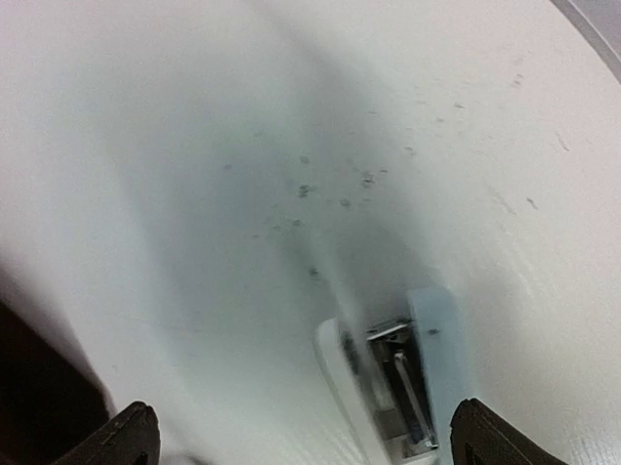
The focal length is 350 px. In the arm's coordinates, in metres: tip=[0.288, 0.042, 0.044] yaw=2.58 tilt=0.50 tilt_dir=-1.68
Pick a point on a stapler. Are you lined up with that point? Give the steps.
Stapler: at (398, 385)
Where the gripper would land: (339, 370)
Gap right in the picture: about 0.024 m
Gap up in the picture: about 0.002 m
Picture right, in the arm's axes = (cos(yaw), sin(yaw)) = (cos(2.58), sin(2.58)) = (-0.846, 0.533)
Picture up, in the arm's axes = (-sin(yaw), cos(yaw)) = (-0.533, -0.846)
Move = gap right * picture right + gap up * picture up = 0.024 * (-0.846, 0.533) + 0.002 * (-0.533, -0.846) = (-0.021, 0.011) m
New position = tip + move = (0.288, 0.042) + (-0.021, 0.011) = (0.267, 0.053) m
Length of the move = sqrt((-0.021)^2 + 0.011^2) = 0.024 m
Lined up (within 0.02 m)? 0.024 >= 0.02, so no
